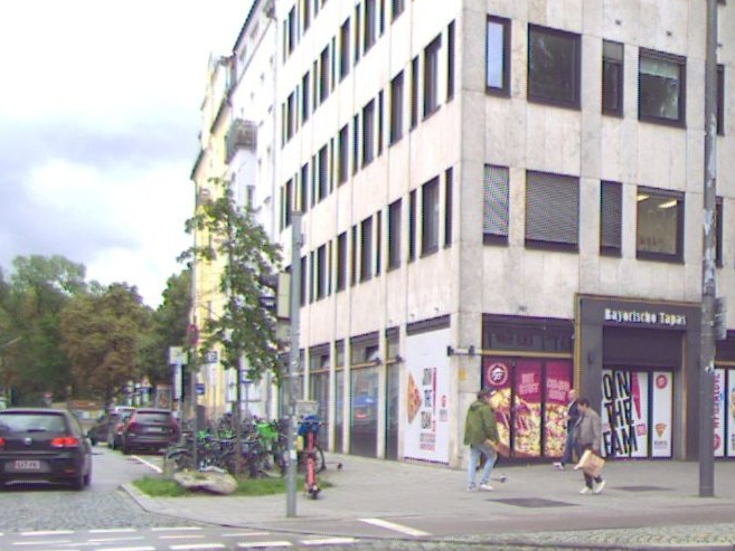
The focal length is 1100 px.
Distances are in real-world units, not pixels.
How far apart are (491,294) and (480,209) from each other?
6.25 ft

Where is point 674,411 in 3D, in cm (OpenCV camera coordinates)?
(771, 327, 2702)

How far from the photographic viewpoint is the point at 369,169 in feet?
107

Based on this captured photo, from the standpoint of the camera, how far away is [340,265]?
35786mm

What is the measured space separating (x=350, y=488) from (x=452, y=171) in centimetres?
949

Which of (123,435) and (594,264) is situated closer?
(594,264)

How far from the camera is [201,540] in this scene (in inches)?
458

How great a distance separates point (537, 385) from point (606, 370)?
2194mm

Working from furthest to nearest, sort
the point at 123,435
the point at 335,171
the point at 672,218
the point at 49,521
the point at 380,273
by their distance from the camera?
the point at 123,435, the point at 335,171, the point at 380,273, the point at 672,218, the point at 49,521

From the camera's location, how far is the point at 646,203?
30.3m

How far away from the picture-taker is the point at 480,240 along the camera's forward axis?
25386mm

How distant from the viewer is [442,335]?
25.8 m

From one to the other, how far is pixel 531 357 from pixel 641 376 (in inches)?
135

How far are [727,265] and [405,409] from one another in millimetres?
9106

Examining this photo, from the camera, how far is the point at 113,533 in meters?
12.1

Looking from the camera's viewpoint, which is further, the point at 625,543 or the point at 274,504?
the point at 274,504

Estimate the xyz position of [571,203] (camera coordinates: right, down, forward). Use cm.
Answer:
(487, -170, 2635)

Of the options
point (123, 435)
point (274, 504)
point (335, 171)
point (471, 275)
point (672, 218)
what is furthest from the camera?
point (123, 435)

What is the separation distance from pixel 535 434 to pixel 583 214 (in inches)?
206

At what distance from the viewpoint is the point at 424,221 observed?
28.3 metres

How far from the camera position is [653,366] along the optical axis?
2716 centimetres

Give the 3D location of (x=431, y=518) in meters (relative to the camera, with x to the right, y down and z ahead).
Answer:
(0.77, 2.85, 13.44)

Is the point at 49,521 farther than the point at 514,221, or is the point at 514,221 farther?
the point at 514,221
